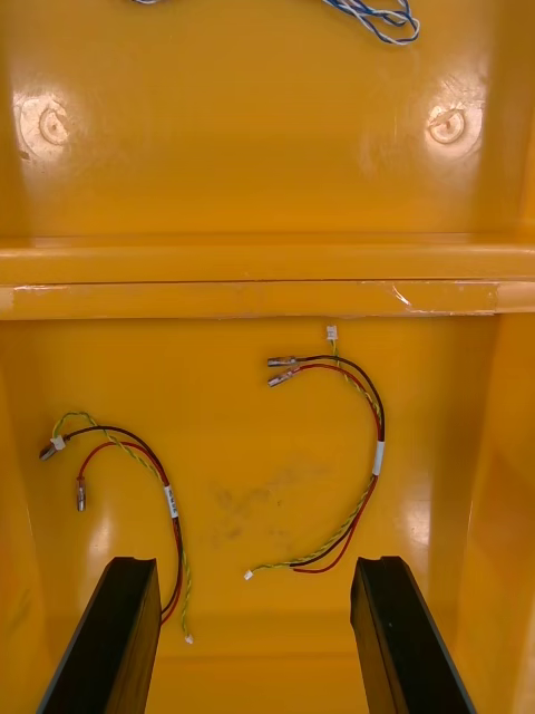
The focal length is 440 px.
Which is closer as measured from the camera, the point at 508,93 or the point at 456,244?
the point at 456,244

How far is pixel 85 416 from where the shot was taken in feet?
0.893

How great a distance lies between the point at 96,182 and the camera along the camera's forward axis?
23.7 centimetres

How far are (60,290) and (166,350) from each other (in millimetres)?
84

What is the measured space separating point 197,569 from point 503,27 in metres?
0.368

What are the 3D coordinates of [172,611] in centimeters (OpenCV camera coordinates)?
(-6.2, 18.4, 31.4)

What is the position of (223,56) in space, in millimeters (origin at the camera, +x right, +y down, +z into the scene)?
(-18, -153, 222)

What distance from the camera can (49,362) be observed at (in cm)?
26.3

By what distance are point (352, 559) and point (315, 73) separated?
0.993 ft

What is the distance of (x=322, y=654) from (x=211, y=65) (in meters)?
0.394

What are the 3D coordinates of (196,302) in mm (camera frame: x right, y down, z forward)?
(-27, -23, 191)

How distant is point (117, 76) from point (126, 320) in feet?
0.418

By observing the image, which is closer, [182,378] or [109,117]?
[109,117]

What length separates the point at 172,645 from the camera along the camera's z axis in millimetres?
323

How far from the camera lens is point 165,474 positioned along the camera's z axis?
284 millimetres

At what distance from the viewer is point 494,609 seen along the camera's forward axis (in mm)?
276

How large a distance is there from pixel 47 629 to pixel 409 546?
0.267 m

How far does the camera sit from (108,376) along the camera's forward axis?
26.6 cm

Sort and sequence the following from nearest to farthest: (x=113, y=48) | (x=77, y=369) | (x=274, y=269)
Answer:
(x=274, y=269), (x=113, y=48), (x=77, y=369)

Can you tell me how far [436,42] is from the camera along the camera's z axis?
0.733 feet

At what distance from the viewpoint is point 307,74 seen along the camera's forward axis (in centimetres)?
22.5

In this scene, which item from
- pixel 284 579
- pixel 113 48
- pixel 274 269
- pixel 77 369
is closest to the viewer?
pixel 274 269

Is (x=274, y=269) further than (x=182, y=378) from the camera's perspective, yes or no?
No
